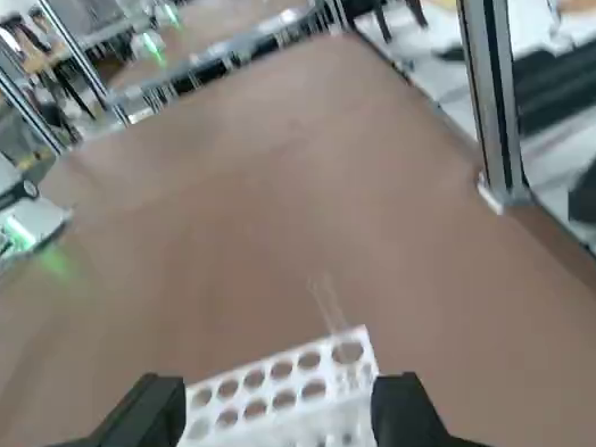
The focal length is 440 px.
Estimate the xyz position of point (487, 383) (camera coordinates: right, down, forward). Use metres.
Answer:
(0.187, 0.158, 0.419)

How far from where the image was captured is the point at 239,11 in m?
2.827

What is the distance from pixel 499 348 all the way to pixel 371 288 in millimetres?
181

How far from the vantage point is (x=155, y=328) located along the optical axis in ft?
2.259

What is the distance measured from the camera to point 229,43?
223.9 centimetres

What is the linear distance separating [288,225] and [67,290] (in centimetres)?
48.7

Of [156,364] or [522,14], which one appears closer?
[156,364]

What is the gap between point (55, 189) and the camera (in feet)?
4.769

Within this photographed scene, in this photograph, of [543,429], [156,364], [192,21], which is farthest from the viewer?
[192,21]

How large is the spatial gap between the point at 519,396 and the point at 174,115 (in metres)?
1.444

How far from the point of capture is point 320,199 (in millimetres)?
790

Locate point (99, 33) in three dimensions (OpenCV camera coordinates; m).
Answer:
(-2.278, -2.181, 5.202)

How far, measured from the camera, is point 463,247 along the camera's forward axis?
573 millimetres

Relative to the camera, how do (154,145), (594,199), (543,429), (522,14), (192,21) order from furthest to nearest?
(192,21) → (154,145) → (522,14) → (594,199) → (543,429)

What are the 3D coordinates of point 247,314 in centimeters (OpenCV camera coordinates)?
(-7.3, 13.1, 63.0)

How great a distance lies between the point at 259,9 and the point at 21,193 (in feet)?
6.381

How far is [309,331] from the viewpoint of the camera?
22.12 inches

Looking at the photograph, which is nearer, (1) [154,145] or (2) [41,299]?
(2) [41,299]

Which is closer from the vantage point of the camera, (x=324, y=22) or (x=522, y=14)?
(x=522, y=14)

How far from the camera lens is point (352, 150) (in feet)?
2.899

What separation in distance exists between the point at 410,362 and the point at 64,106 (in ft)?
20.110

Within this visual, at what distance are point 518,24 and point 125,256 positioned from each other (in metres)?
1.057

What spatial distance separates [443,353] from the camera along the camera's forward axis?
46.4cm
